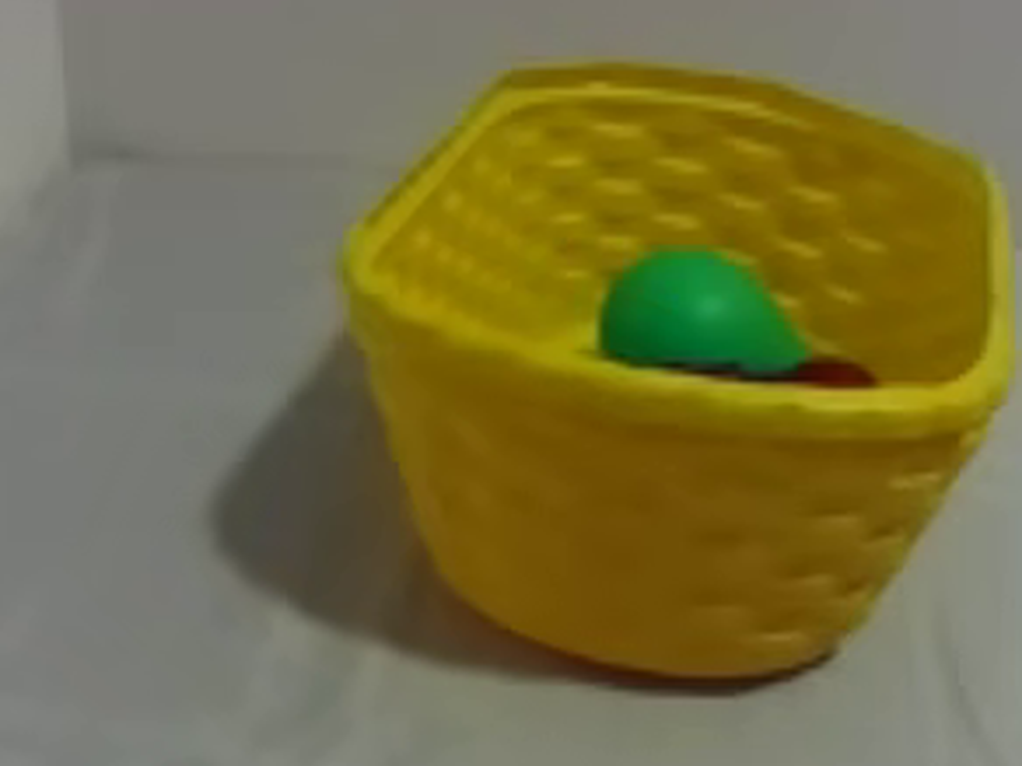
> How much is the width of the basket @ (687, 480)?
about 6.8 in
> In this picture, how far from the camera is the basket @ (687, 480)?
about 12.9 in
